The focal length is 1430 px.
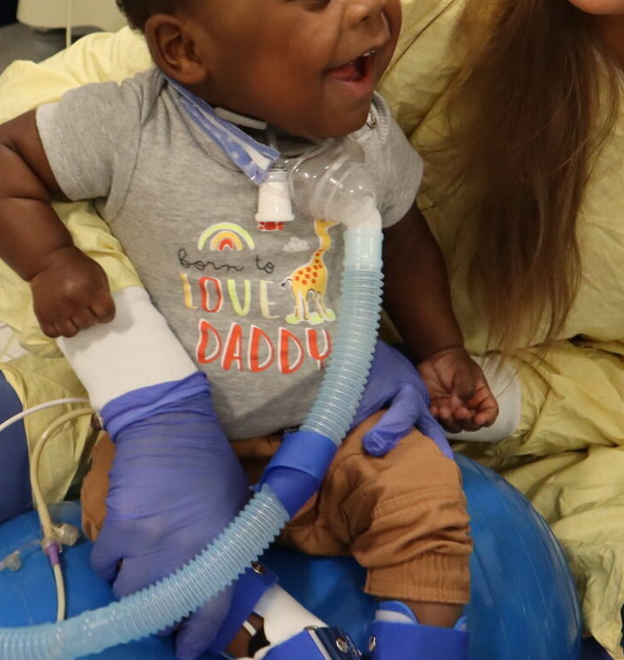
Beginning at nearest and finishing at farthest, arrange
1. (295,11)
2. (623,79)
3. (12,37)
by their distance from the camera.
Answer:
(295,11) < (623,79) < (12,37)

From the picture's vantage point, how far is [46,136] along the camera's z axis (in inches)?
43.3

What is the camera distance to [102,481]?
1.12 meters

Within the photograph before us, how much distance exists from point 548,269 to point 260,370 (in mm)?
298

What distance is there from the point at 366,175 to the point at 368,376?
157 millimetres

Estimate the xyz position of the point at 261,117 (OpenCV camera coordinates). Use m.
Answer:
(-0.04, -0.16, 1.10)

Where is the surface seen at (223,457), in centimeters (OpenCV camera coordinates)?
(-7, 10, 108)

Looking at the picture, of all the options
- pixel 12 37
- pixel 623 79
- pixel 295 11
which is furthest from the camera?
pixel 12 37

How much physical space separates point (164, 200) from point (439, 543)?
0.33 metres

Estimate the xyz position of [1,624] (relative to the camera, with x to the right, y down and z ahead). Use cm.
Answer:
(-23, 22, 108)

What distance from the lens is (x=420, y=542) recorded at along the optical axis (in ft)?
3.45

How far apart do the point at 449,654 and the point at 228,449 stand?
22cm

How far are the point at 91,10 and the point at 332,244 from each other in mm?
1518

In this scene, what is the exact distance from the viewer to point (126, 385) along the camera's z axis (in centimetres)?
108

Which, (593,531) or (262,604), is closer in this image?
(262,604)

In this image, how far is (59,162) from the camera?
1.10 metres

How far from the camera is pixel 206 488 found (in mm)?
1042

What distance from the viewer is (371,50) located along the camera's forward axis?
1052 millimetres

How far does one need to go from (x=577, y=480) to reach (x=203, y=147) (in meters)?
0.48

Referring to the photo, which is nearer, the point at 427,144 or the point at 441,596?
the point at 441,596

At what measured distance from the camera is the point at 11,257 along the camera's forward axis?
3.58 feet

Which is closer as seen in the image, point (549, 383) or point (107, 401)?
point (107, 401)

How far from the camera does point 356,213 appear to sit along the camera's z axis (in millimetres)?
1058
